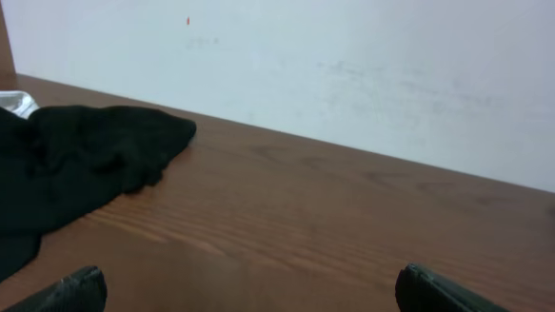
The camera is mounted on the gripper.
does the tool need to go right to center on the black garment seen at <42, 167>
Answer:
no
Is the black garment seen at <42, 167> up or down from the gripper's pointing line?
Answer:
down
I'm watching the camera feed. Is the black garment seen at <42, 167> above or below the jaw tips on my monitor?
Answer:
above
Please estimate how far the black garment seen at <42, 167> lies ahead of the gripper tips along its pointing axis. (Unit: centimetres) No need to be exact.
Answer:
approx. 23 centimetres
